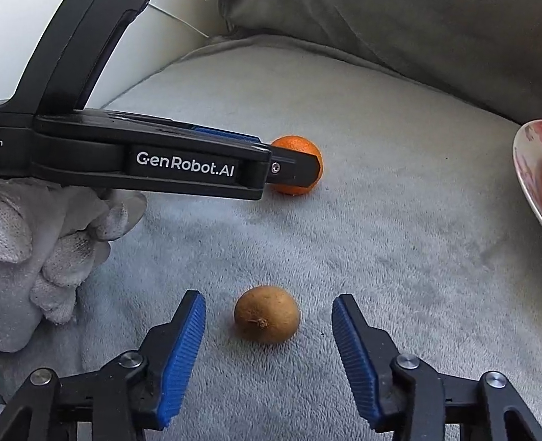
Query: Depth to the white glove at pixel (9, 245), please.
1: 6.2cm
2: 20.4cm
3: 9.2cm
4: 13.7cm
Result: 3
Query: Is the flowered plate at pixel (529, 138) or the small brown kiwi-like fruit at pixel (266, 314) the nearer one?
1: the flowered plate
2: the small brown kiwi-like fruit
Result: 2
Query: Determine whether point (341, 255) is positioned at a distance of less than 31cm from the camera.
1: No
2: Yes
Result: 2
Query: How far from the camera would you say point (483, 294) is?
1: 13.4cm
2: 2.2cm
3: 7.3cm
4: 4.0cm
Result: 1
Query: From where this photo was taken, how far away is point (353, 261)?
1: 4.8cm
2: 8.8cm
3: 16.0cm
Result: 3
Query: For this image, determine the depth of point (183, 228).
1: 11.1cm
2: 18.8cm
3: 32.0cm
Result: 2
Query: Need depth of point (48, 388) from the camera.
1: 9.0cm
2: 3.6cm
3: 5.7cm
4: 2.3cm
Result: 3
